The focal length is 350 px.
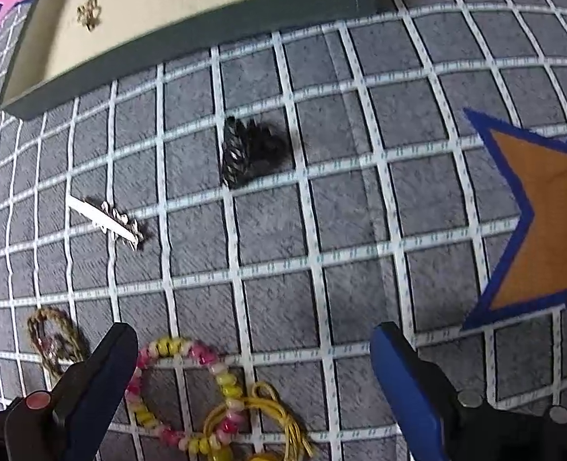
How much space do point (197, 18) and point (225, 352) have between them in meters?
0.180

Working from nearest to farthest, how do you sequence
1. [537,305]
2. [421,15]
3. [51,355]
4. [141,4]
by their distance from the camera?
[537,305]
[421,15]
[51,355]
[141,4]

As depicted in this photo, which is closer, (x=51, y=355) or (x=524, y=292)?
(x=524, y=292)

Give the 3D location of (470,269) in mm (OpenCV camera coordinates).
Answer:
(87, 17, 146)

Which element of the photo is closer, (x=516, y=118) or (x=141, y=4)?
(x=516, y=118)

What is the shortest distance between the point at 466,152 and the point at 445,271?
0.059m

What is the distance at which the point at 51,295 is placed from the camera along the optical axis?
20.3 cm

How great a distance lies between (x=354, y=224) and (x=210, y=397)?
0.372 feet

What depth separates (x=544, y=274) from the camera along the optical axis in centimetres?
13.6

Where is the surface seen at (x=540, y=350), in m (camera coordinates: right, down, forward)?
(0.127, 0.056, 0.131)

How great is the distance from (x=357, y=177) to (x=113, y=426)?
205 millimetres

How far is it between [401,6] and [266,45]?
0.285 feet

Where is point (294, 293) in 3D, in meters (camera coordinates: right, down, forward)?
(0.005, 0.029, 0.165)

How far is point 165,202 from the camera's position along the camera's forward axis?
7.42 inches

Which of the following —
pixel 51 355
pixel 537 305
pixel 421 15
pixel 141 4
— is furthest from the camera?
pixel 141 4

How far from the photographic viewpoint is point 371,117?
16.7 centimetres

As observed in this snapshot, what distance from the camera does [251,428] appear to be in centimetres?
15.9

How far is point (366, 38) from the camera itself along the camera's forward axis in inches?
6.86

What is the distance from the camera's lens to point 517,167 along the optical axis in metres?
0.146

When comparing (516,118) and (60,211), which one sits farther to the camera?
(60,211)

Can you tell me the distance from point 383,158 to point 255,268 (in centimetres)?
8.1

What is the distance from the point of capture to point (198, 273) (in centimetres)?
17.7

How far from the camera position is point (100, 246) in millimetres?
196
